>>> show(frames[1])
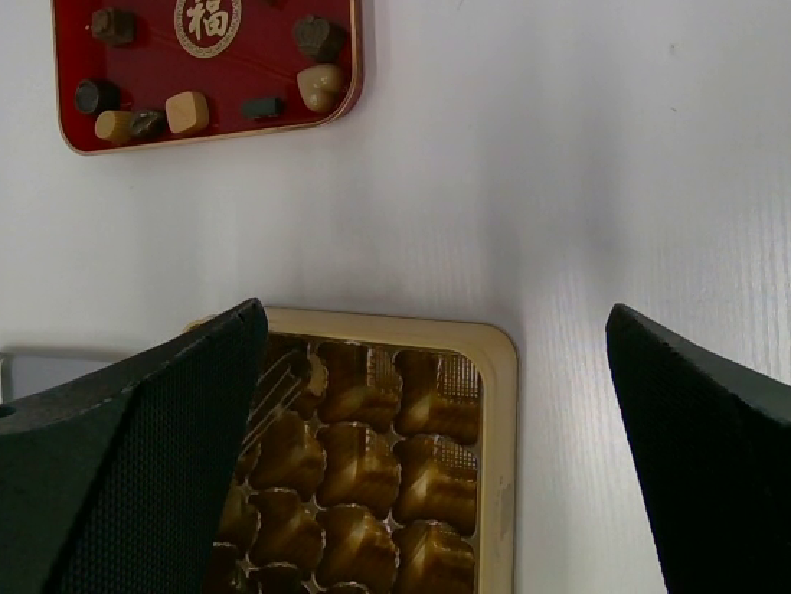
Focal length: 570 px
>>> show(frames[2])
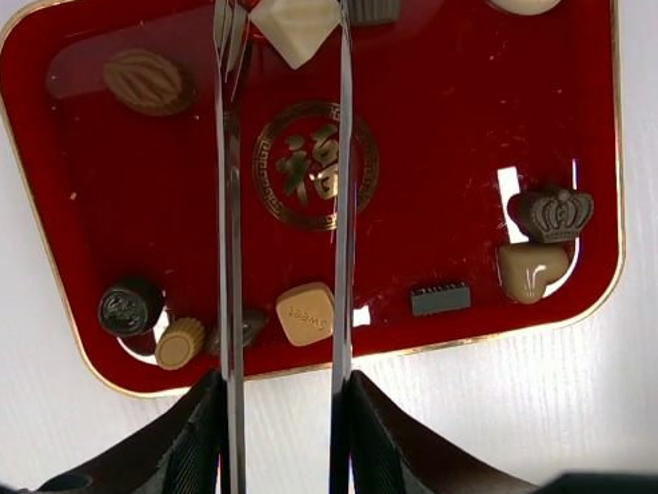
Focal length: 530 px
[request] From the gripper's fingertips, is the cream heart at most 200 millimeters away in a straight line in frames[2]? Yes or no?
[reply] yes
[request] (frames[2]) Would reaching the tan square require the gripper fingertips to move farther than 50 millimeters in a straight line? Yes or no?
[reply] yes
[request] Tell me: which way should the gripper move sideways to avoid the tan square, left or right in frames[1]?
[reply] right
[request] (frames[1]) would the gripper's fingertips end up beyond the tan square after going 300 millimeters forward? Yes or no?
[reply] yes
